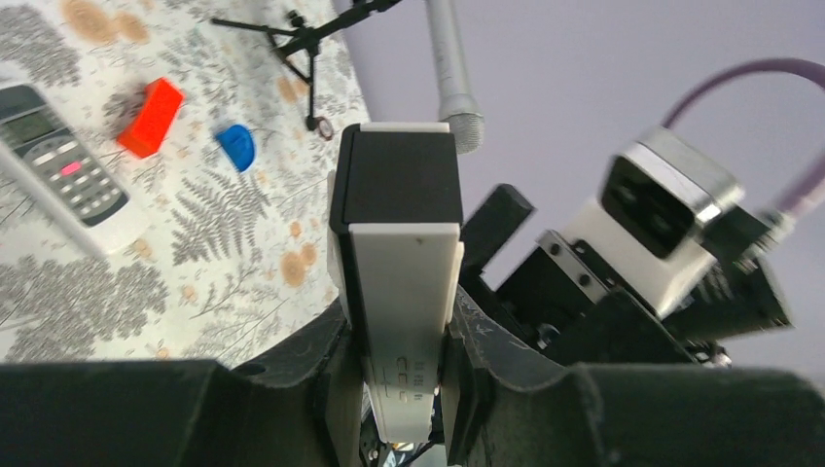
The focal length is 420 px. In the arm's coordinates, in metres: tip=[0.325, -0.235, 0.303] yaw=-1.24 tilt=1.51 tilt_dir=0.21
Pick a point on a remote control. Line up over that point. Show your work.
Remote control: at (47, 160)
Where the gripper would land: left of the picture
Gap right in the picture ≈ -0.044 m, after correcting for the viewing angle (in raw pixels, the point is right of the landing spot)
Gap up in the picture ≈ 0.141 m
Picture right, in the arm's axes = (cos(yaw), sin(yaw)) = (cos(-1.24), sin(-1.24)) = (0.325, -0.946)
Picture up, in the arm's axes = (-sin(yaw), cos(yaw)) = (0.946, 0.325)
Move = gap right * picture right + gap up * picture up = -0.044 * (0.325, -0.946) + 0.141 * (0.946, 0.325) = (0.119, 0.087) m
New position = tip + move = (0.325, -0.235) + (0.119, 0.087) = (0.444, -0.148) m
Length of the move = sqrt(0.119^2 + 0.087^2) = 0.147 m
Lined up already (within 0.02 m)? 0.147 >= 0.02, so no
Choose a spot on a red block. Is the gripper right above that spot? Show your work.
Red block: at (141, 136)
Where the gripper would land: left of the picture
Gap right in the picture ≈ 0.001 m
Gap up in the picture ≈ 0.200 m
Picture right, in the arm's axes = (cos(yaw), sin(yaw)) = (cos(-1.24), sin(-1.24)) = (0.325, -0.946)
Picture up, in the arm's axes = (-sin(yaw), cos(yaw)) = (0.946, 0.325)
Move = gap right * picture right + gap up * picture up = 0.001 * (0.325, -0.946) + 0.200 * (0.946, 0.325) = (0.190, 0.064) m
New position = tip + move = (0.325, -0.235) + (0.190, 0.064) = (0.515, -0.171) m
Length of the move = sqrt(0.190^2 + 0.064^2) = 0.200 m
Lined up (within 0.02 m)? 0.200 >= 0.02, so no
